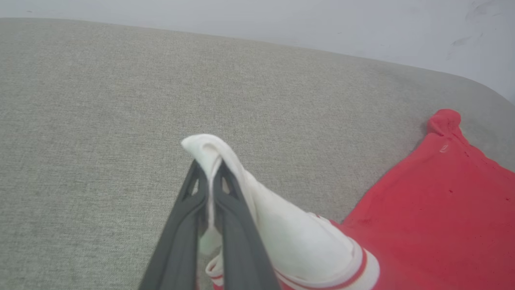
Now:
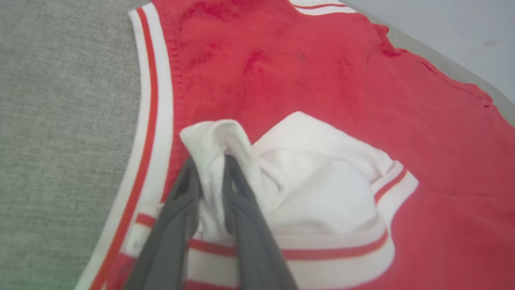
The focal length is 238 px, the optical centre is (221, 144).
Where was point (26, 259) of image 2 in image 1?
[110, 173]
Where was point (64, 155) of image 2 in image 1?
[121, 139]
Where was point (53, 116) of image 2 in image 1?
[116, 126]
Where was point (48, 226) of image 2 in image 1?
[118, 162]
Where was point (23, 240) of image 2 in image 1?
[109, 167]
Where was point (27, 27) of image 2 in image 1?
[101, 96]
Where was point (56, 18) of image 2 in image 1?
[112, 91]
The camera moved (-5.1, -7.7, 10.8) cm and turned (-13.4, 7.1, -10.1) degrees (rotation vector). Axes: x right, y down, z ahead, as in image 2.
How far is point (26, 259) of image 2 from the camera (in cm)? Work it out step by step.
Same point in image 1: (110, 173)
Lens distortion: too large to triangulate
Depth by eye ≈ 7.4 cm
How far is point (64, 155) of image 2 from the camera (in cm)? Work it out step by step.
Same point in image 1: (121, 139)
Lens distortion: small
With the camera's turn undone = (121, 139) rotated by (13.4, -7.1, 10.1) degrees = (87, 57)
Shift in y = 57 - 155 = -98 px
Pixels from centre = 57 - 144 = -87 px
Depth = (focal length × move down - pixels from centre × move ahead) / shift = (238 × (-7.7) - (-87) × 10.8) / (-98) = (-1832.6 - (-939.6)) / (-98) = -893 / (-98) = 9.1 cm
